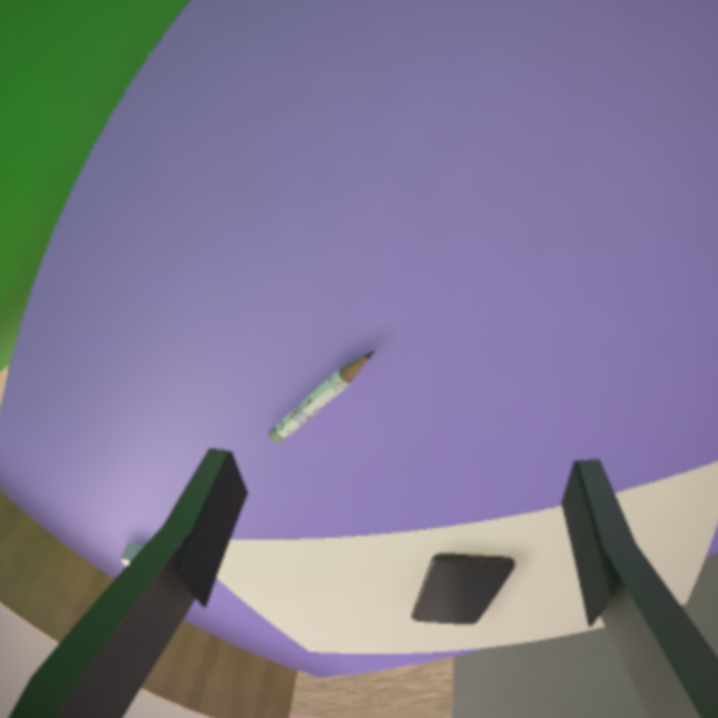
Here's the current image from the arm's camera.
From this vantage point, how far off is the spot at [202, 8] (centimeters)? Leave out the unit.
14.7

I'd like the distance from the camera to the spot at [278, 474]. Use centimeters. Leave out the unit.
30.4

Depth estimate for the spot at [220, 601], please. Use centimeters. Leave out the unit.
47.9

